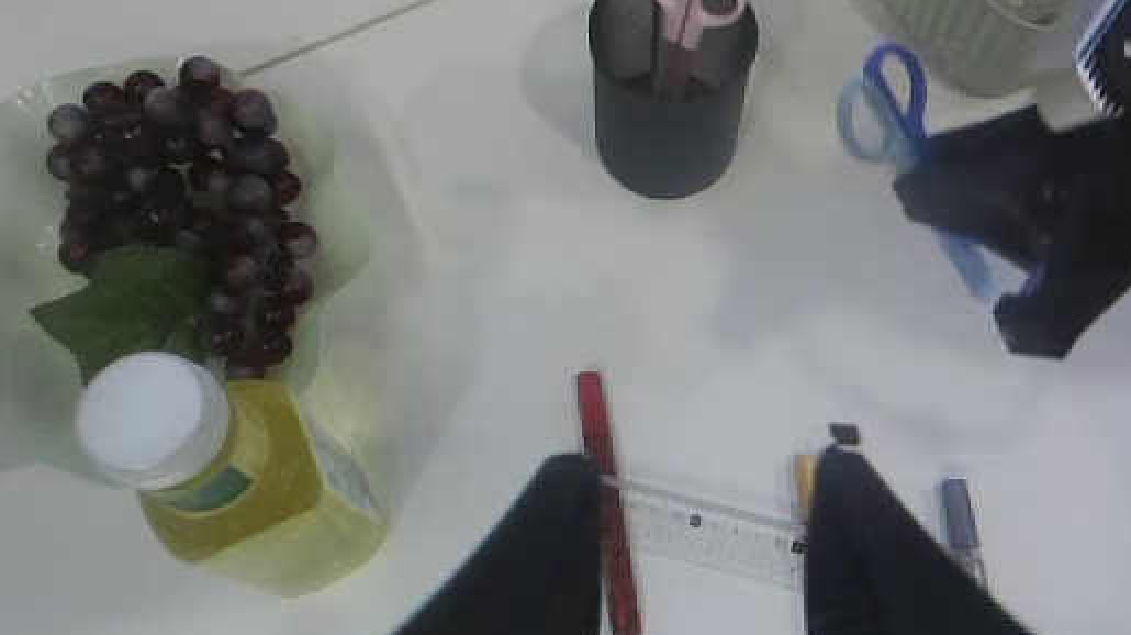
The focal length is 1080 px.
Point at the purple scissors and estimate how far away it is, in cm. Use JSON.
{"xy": [688, 20], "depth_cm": 54.9}
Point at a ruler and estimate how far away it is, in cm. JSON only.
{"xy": [708, 532], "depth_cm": 52.5}
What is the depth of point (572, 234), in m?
0.59
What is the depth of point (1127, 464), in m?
0.55
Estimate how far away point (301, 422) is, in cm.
41.0
